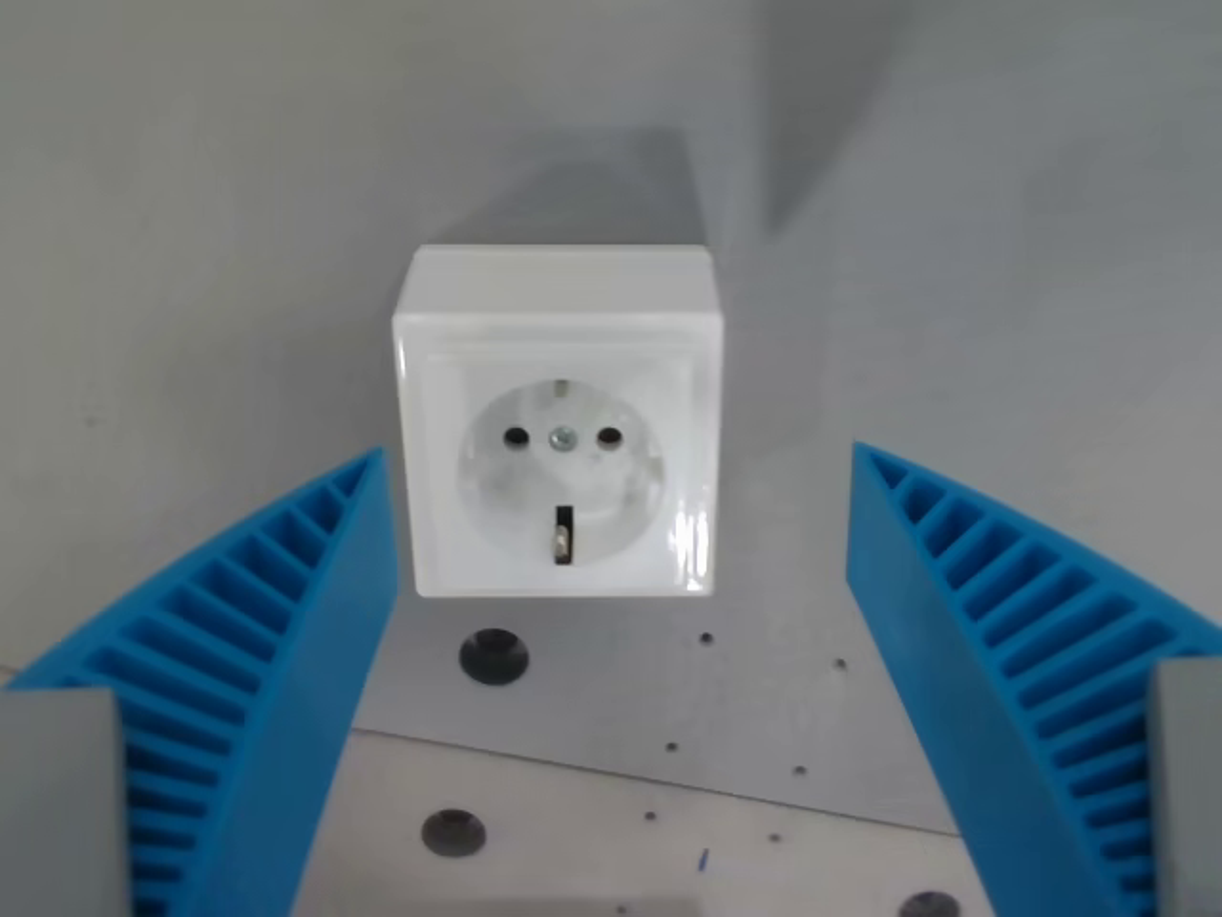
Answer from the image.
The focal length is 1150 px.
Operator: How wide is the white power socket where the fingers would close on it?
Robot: To fit around the white power socket, the fingers should spread 6.0cm.
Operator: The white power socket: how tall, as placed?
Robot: The white power socket stands 5.0cm high.
